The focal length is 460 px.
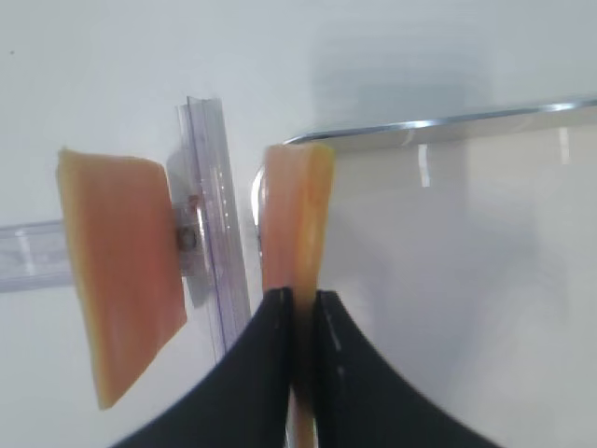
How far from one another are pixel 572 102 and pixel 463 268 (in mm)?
95

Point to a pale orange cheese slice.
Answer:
[297,219]

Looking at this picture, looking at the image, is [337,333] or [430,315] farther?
[430,315]

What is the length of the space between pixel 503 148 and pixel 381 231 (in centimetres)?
7.2

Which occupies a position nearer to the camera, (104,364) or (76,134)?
(104,364)

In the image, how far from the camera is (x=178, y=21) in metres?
0.223

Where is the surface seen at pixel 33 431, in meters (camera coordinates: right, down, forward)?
(-0.150, 0.128, 0.258)

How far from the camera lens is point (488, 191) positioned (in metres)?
0.230

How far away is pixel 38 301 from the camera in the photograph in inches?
9.76

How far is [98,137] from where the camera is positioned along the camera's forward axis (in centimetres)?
23.4

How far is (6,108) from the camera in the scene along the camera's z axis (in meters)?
0.234

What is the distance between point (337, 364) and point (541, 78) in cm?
19.6

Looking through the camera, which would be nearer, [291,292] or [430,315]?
[291,292]

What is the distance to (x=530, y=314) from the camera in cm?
23.7

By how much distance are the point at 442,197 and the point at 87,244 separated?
0.165 metres

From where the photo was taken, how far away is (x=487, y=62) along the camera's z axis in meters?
0.220

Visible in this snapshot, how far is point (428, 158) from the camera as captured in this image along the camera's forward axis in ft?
0.754

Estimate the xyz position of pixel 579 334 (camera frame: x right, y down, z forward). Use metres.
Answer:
(0.144, 0.067, 0.237)
